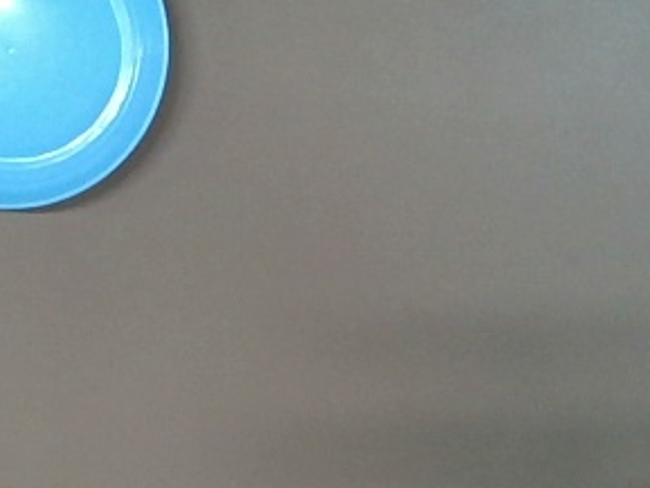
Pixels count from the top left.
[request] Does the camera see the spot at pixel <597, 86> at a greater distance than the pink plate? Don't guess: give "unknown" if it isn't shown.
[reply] unknown
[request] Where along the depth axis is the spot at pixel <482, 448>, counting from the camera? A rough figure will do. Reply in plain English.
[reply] Maybe 63 cm.
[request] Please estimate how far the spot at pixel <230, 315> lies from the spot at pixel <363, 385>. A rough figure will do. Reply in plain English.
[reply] Approximately 10 cm.
